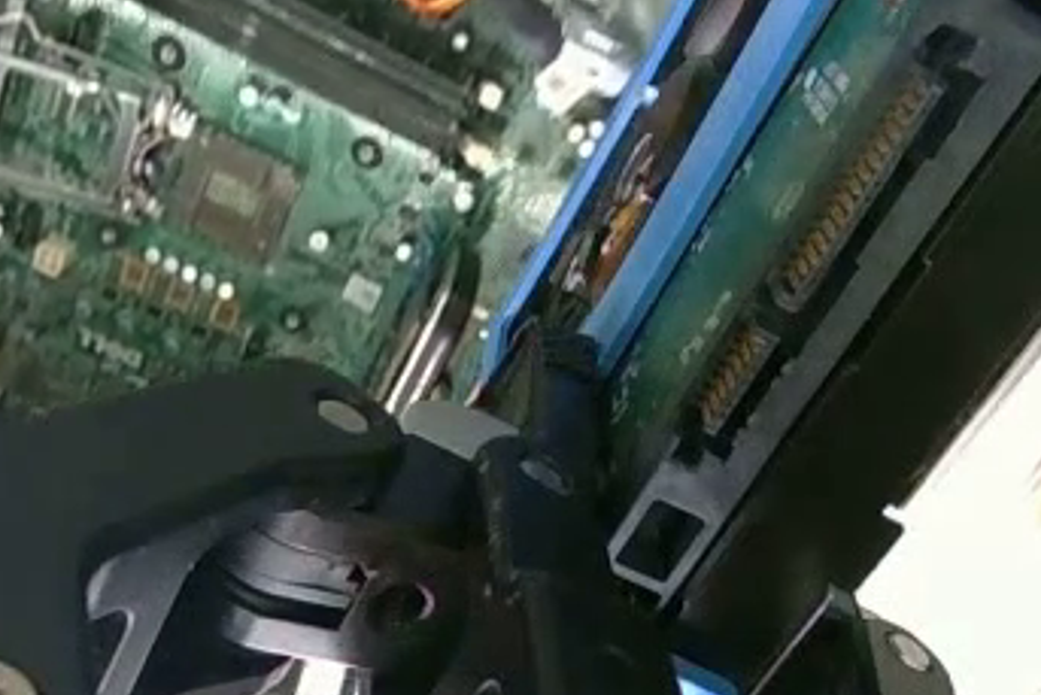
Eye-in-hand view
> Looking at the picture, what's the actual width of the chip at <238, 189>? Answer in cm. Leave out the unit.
4.0
